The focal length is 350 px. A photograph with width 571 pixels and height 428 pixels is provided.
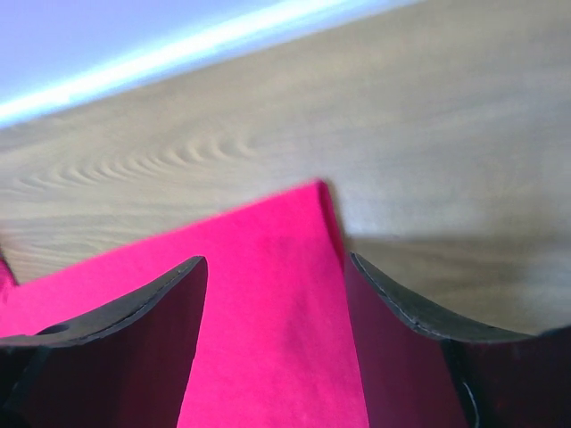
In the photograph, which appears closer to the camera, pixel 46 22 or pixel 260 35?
pixel 260 35

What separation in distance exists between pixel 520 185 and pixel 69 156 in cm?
36.8

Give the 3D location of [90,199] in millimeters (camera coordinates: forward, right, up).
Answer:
(320, -180, 16)

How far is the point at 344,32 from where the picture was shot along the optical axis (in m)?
0.188

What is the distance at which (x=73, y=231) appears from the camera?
33.6cm

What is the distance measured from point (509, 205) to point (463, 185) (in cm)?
2.0

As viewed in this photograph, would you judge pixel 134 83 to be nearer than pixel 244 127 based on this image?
No

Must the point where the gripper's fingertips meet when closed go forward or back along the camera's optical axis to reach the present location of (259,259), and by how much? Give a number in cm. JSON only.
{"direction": "forward", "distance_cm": 6.9}

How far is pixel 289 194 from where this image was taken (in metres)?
0.204

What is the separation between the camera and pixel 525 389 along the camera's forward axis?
0.042 m

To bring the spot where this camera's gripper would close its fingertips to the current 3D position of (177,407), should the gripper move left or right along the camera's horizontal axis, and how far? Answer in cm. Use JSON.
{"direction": "left", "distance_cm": 2.9}

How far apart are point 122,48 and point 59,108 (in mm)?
124

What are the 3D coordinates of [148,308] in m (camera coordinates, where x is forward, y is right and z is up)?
(0.089, -0.035, -0.023)

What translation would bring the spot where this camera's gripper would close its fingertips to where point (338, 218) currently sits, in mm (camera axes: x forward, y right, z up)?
(42, 33, 18)

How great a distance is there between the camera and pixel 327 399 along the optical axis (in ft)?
0.638

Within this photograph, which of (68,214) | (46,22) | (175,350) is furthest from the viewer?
(68,214)

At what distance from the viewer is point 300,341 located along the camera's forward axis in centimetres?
20.3

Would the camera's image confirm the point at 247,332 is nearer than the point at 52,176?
Yes

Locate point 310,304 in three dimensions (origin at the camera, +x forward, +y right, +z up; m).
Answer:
(0.199, 0.013, -0.049)

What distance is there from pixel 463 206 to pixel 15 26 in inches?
12.18

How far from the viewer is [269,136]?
214mm

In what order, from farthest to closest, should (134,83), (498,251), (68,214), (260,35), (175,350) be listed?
(68,214) > (134,83) > (260,35) > (498,251) > (175,350)

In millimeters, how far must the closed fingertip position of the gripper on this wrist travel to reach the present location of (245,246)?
77

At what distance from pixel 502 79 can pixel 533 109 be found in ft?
0.059

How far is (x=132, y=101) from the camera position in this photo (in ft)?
0.937

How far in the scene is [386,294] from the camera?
0.096 m

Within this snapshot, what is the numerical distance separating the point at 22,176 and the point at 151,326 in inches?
16.15
